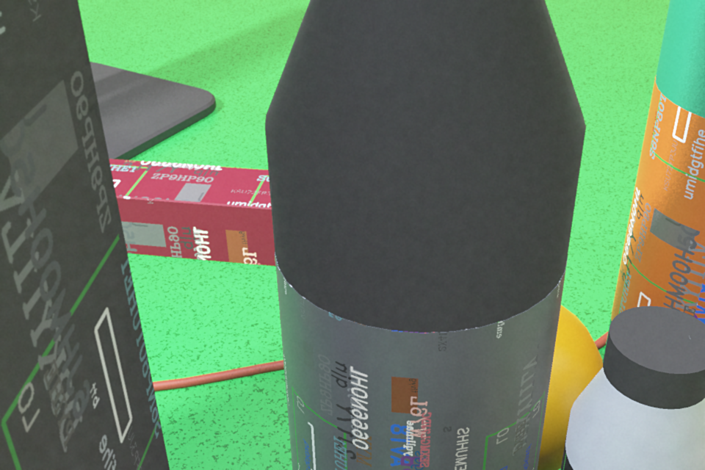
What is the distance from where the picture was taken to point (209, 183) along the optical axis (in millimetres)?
479

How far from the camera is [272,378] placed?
0.397 m

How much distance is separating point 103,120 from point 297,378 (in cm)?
45.7

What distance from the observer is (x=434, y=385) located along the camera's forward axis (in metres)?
0.196

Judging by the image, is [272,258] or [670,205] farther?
[272,258]

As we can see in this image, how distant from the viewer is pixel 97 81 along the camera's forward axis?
690mm

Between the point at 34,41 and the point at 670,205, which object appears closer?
the point at 34,41

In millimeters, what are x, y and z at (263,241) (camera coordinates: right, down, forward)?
(-50, 3, 467)

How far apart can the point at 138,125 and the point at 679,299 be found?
0.425m

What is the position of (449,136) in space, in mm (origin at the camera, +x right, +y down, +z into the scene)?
(19, -20, 167)

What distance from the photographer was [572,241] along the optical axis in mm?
492

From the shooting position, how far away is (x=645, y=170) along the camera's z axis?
0.316 m

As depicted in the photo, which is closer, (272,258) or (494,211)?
(494,211)

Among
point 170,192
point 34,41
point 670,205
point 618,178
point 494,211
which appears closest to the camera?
point 34,41

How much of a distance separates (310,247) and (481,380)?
5.2 centimetres

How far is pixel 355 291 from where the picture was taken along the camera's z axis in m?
0.187

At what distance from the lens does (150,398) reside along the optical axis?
0.177 meters

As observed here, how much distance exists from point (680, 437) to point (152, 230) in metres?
0.323

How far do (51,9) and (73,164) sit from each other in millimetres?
24

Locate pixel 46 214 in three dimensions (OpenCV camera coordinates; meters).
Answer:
(-0.046, -0.003, 0.126)

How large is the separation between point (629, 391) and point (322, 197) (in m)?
0.113

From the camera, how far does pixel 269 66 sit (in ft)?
2.428

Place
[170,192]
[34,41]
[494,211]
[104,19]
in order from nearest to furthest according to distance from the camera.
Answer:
1. [34,41]
2. [494,211]
3. [170,192]
4. [104,19]
